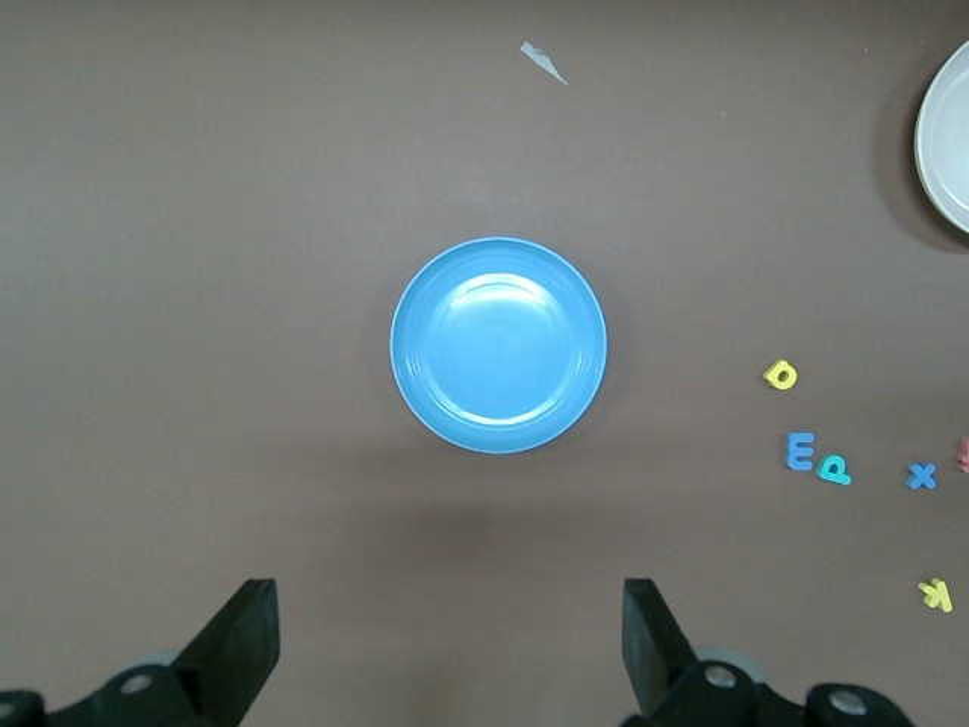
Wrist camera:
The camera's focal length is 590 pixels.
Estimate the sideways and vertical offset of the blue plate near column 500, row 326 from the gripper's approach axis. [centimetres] right: 2.0; up: 6.9
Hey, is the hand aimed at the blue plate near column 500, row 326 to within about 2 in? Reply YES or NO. NO.
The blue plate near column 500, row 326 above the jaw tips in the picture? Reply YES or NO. YES.
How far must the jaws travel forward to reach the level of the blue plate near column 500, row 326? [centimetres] 39.7
